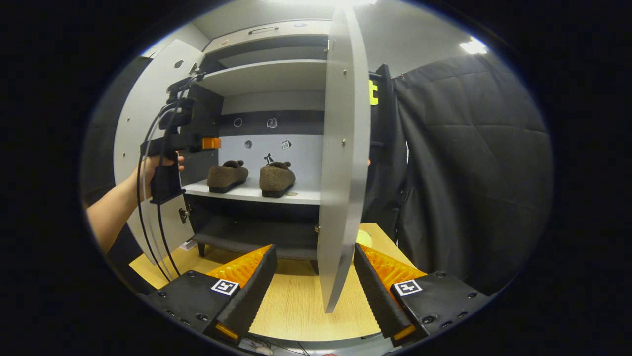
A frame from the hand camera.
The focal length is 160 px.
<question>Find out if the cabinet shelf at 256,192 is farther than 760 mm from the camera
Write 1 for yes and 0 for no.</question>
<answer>0</answer>
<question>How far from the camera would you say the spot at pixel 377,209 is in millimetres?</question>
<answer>1050 mm.</answer>
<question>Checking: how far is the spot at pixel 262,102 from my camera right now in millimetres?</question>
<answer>593 mm.</answer>
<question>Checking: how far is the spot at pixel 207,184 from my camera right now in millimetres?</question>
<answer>365 mm.</answer>
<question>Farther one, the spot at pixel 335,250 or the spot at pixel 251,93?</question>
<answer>The spot at pixel 251,93.</answer>
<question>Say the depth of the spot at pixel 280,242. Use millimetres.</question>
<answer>471 mm.</answer>
